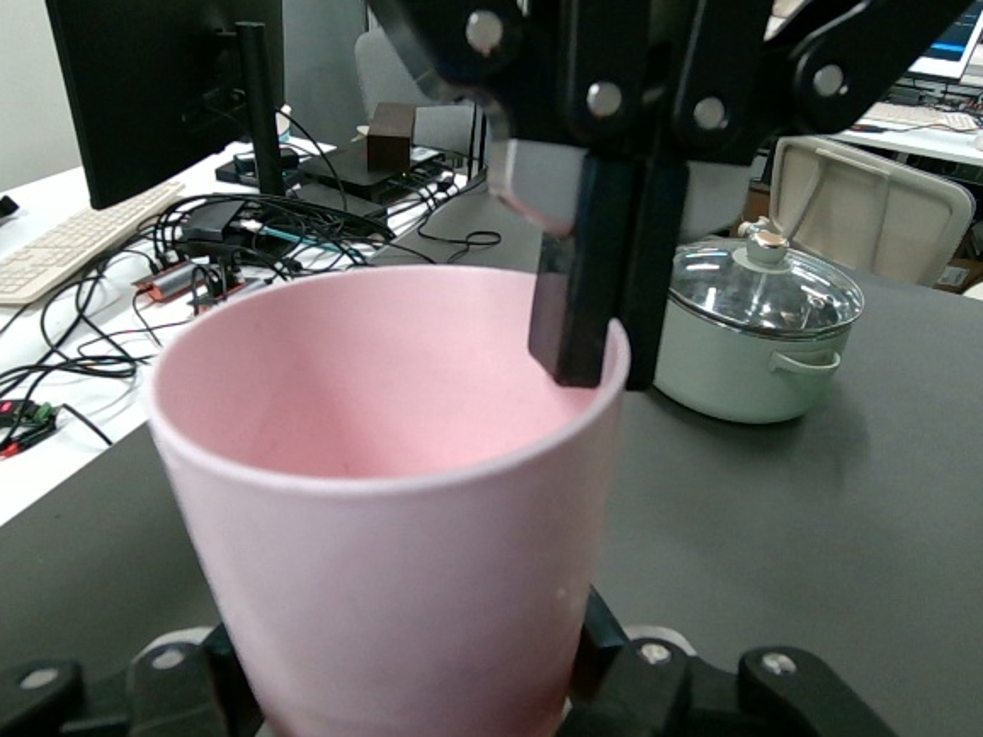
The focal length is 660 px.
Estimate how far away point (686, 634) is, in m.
0.554
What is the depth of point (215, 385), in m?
0.111
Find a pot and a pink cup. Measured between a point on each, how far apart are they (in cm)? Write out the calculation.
Pot: pixel (762, 312), depth ~ 70.6 cm
Pink cup: pixel (388, 640), depth ~ 8.4 cm
Offset across the image ~ 33.7 cm
Depth offset = 70.6 - 8.4 = 62.2 cm
Straight-line distance = sqrt(offset across the image**2 + depth offset**2) = sqrt(33.7**2 + 62.2**2) = 70.7 cm
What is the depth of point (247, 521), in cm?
7.6
